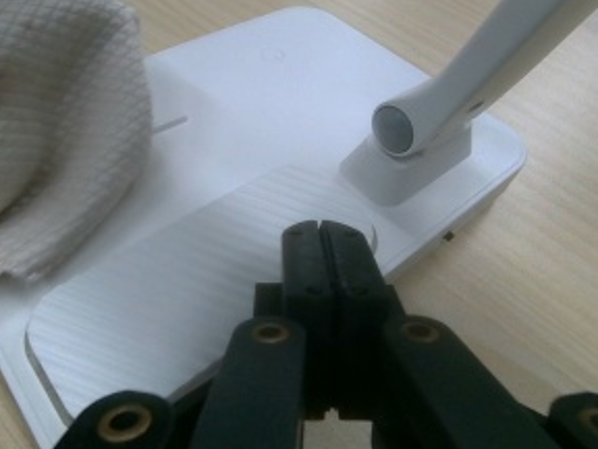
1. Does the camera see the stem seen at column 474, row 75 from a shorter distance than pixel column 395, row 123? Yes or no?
Yes.
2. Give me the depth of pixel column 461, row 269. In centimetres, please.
About 14.9cm.
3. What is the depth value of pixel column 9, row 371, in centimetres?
About 9.3cm.
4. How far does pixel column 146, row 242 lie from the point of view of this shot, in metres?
About 0.112m.
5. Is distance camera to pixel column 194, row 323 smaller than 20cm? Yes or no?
Yes.
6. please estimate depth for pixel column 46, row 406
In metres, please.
About 0.089m.
